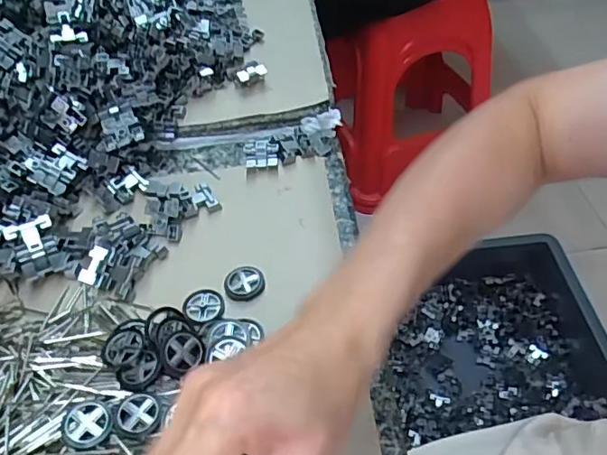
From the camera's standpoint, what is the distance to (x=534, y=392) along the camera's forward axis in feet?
3.022

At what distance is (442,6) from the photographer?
110.9 centimetres

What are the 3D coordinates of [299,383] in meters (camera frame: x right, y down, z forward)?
(-0.002, 0.062, 0.224)

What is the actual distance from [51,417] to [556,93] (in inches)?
13.71

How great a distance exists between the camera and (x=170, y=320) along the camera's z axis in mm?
353

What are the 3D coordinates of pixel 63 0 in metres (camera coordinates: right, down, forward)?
(-0.219, -0.208, 0.512)

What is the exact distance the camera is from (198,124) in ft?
1.656

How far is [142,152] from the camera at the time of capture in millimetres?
505

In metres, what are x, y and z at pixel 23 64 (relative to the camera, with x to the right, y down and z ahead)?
(-0.248, -0.144, 0.496)

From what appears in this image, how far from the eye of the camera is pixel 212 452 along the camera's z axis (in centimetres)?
20.0

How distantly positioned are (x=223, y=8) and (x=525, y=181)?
438 millimetres

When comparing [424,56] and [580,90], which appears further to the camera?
[424,56]

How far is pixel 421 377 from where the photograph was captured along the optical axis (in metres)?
0.945

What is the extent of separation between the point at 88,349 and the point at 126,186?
15.4cm

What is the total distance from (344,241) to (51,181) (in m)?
0.240

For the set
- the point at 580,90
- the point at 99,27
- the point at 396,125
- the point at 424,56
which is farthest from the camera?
the point at 396,125

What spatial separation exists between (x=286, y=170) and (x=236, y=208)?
0.179 feet

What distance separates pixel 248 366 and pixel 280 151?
28.0 centimetres

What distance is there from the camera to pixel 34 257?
40.0 centimetres

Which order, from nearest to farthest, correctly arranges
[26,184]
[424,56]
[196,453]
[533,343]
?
[196,453] < [26,184] < [533,343] < [424,56]

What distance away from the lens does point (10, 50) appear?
49.4cm

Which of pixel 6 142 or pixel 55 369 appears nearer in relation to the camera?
pixel 55 369

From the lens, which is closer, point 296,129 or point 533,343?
point 296,129
